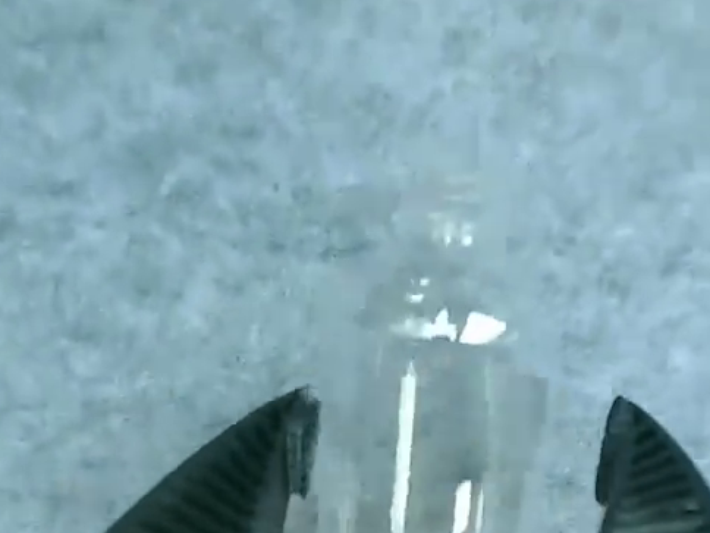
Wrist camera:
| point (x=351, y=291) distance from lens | 5.4 in. |
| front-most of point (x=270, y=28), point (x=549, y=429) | Point (x=270, y=28). |
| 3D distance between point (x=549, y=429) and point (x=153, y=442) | 3.4 in. |
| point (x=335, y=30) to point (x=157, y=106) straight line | 1.4 in. |
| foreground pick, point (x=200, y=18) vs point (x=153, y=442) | Point (x=200, y=18). |
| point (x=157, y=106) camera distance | 5.0 in. |
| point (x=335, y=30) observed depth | 4.8 in. |
